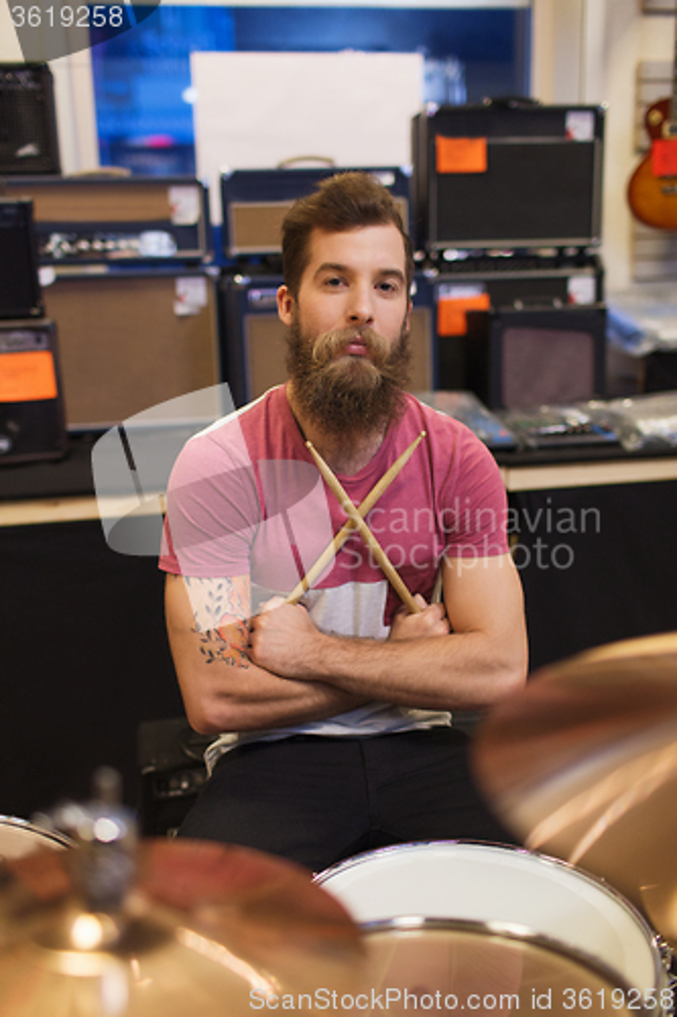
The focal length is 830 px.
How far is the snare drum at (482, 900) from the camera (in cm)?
74.5
